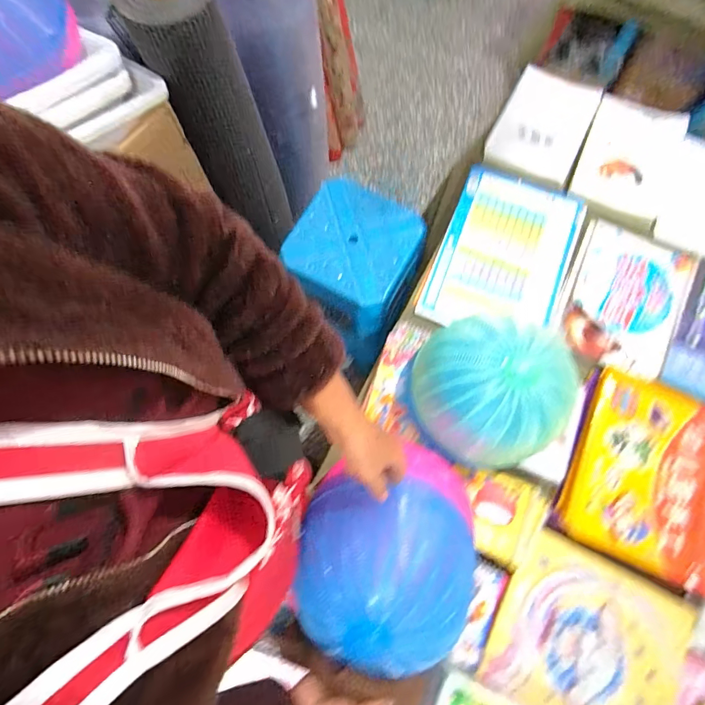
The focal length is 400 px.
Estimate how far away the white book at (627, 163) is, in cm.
86.3
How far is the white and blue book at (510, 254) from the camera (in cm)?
83.1
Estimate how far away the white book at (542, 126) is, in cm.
89.9
